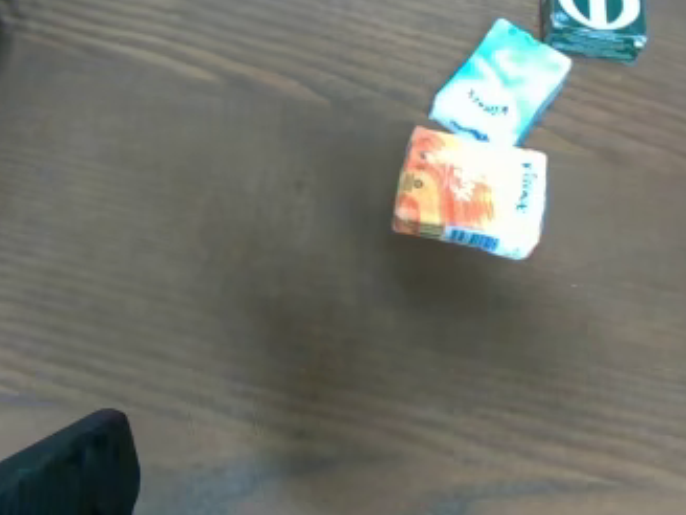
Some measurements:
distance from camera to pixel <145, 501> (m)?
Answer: 0.306
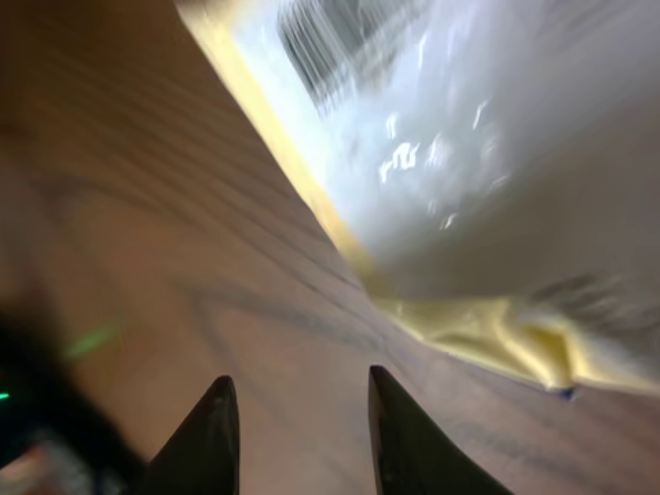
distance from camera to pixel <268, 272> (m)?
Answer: 0.170
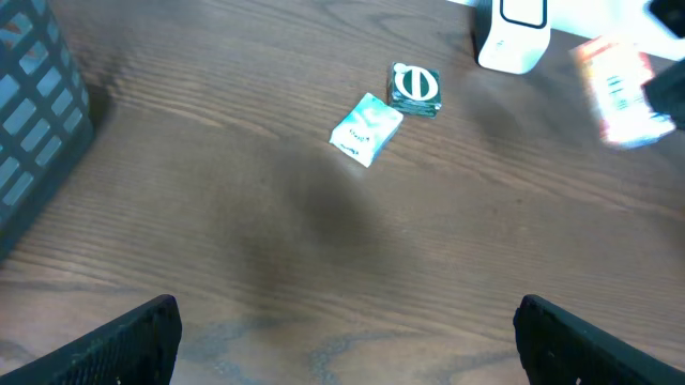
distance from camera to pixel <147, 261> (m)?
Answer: 0.302
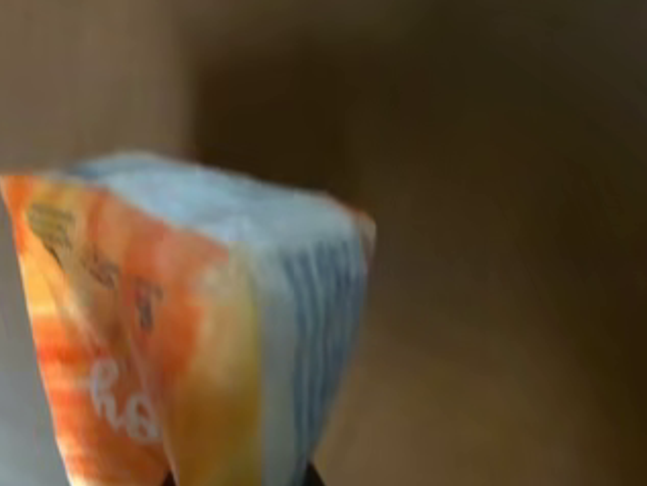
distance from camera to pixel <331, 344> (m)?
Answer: 0.080
